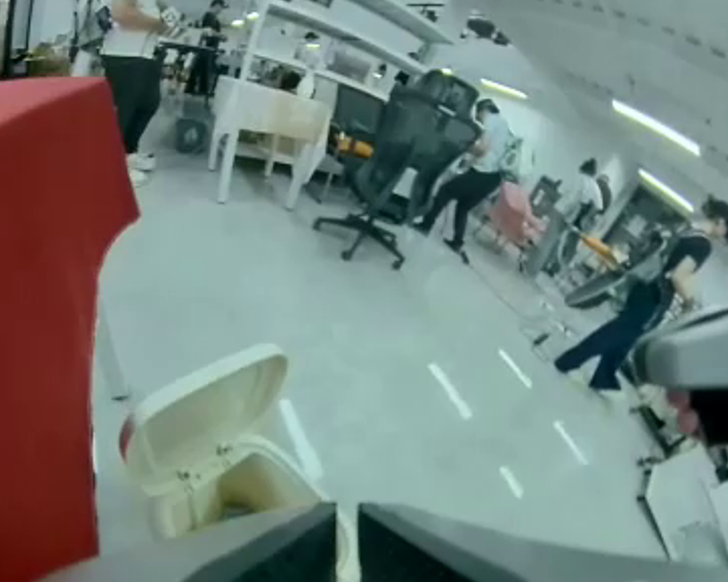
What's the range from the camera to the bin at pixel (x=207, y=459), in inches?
From the viewpoint of this photo, the bin at pixel (x=207, y=459) is 13.2 inches away.

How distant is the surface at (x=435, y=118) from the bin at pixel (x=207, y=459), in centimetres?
distance from the bin at pixel (x=207, y=459) to the surface at (x=435, y=118) is roughly 164.7 centimetres

